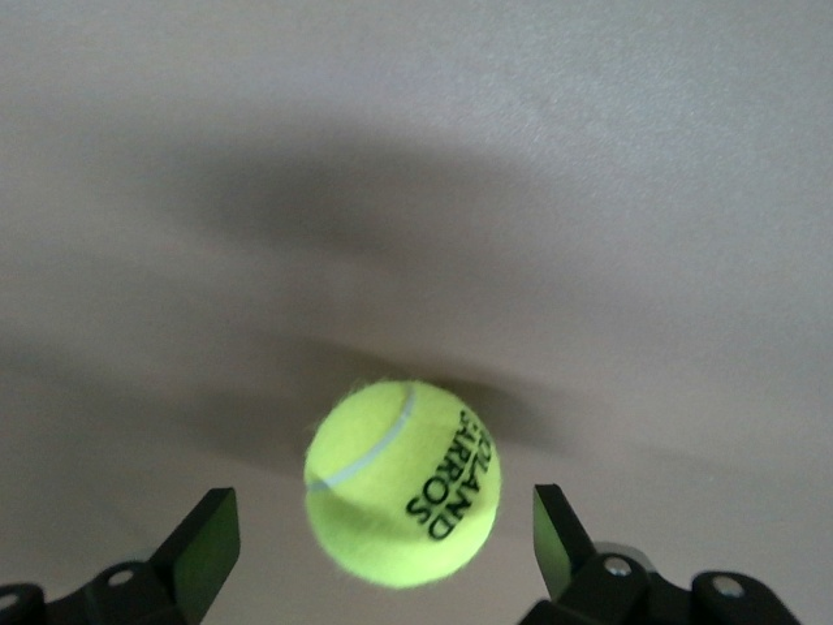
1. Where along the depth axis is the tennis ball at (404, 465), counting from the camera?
It's roughly 14.6 centimetres from the lens.
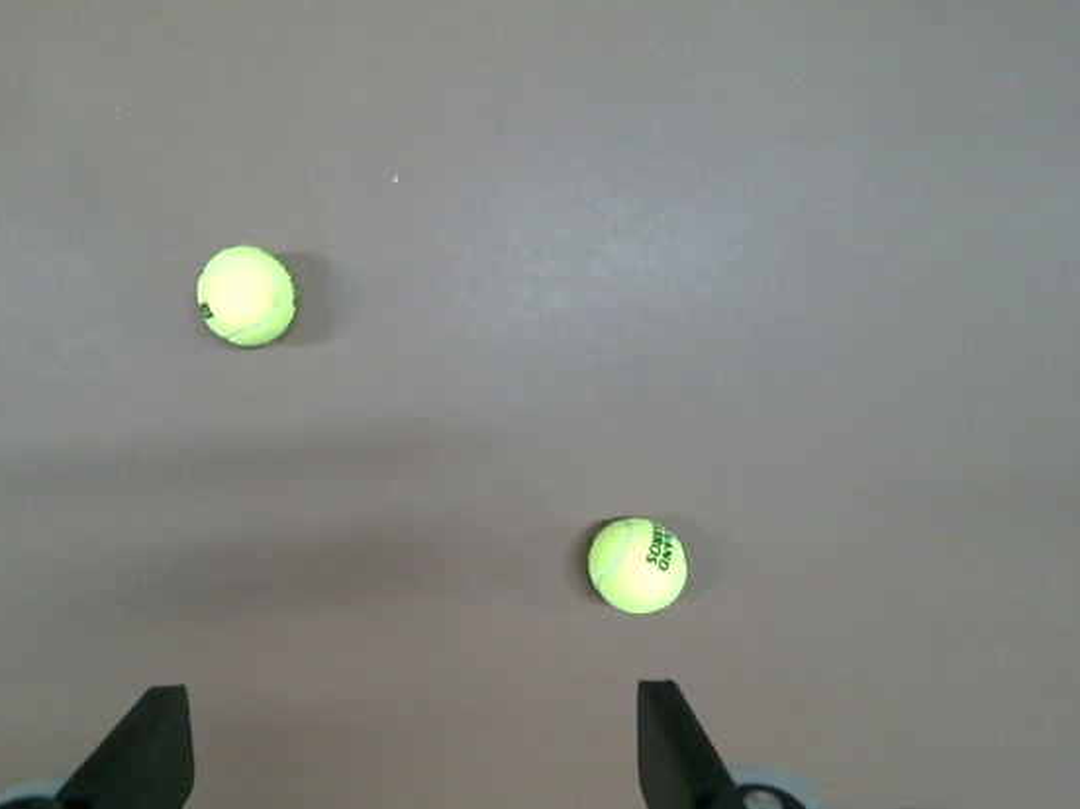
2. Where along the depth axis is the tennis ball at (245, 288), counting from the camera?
It's roughly 50.9 centimetres from the lens.
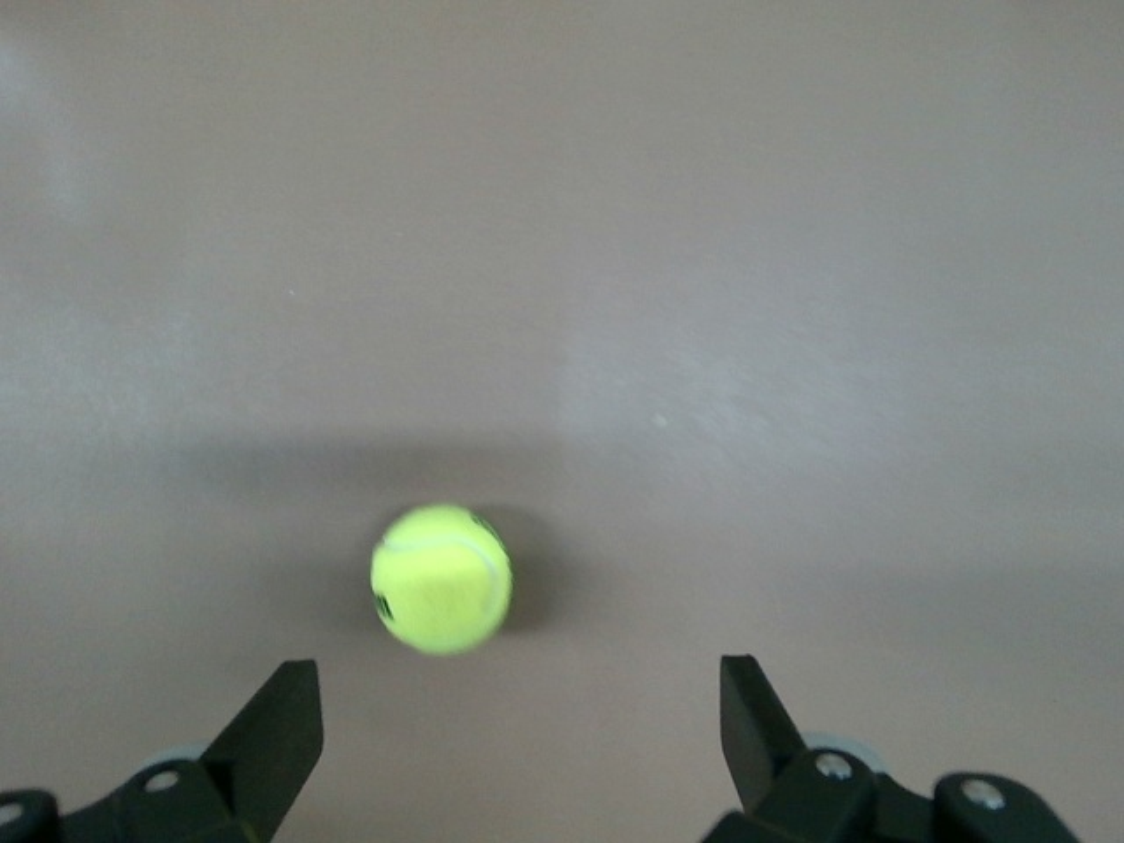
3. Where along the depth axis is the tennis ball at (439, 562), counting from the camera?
It's roughly 30.3 centimetres from the lens.
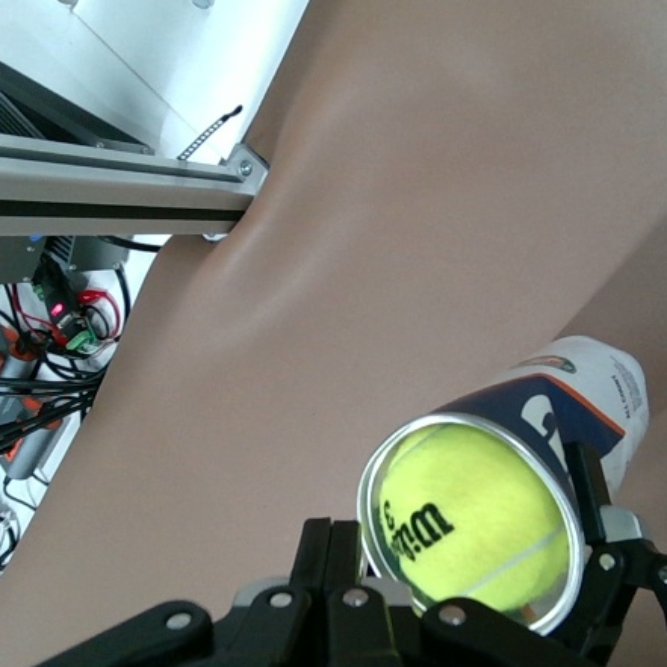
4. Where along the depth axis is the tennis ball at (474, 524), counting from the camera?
It's roughly 17.5 centimetres from the lens.
